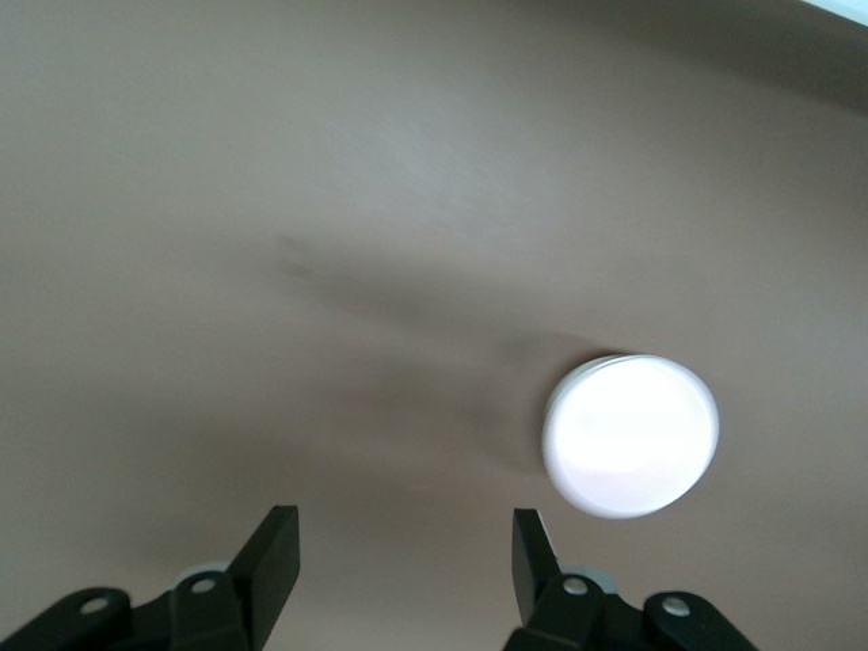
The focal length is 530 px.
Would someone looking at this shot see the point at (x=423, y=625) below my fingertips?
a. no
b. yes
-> b
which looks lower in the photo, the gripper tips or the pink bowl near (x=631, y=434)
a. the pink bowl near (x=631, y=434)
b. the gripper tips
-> b
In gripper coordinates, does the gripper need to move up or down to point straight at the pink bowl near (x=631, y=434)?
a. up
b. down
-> b
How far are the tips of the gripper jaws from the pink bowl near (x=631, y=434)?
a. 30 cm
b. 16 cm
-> a
